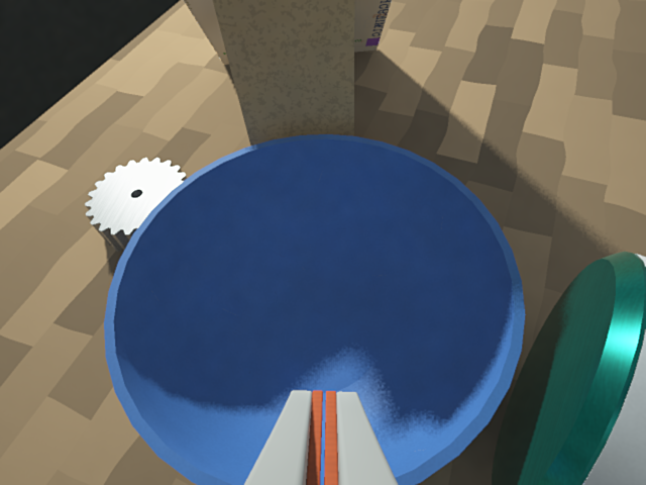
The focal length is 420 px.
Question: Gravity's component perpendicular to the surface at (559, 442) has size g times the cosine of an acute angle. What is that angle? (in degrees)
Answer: about 89 degrees

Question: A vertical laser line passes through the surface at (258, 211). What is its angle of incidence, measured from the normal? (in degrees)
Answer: about 60 degrees

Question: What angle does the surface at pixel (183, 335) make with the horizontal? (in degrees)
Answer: about 54 degrees

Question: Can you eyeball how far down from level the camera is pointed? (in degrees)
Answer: about 55 degrees

